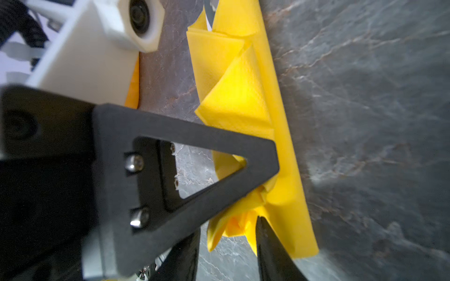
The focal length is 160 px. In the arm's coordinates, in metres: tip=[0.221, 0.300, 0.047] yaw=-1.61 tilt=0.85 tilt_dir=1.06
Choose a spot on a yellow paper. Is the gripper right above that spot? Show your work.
Yellow paper: pixel (241, 102)
Going straight down, the gripper lands at: (258, 202)
Gap right in the picture: about 0.010 m (as if seen from straight overhead; perspective puts the point's pixel left of the landing spot)
Gap up in the picture: about 0.066 m
Picture right, in the arm's axes = (cos(yaw), sin(yaw)) = (cos(-1.61), sin(-1.61)) = (-0.039, -0.999)
Picture up, in the arm's axes = (-sin(yaw), cos(yaw)) = (0.999, -0.039)
Move = gap right * picture right + gap up * picture up = 0.010 * (-0.039, -0.999) + 0.066 * (0.999, -0.039) = (0.066, -0.013) m
Goal = tip + move = (0.221, 0.300) + (0.066, -0.013) = (0.287, 0.287) m
Length of the move = sqrt(0.066^2 + (-0.013)^2) = 0.067 m
Lined up (within 0.02 m)? 0.067 >= 0.02, so no
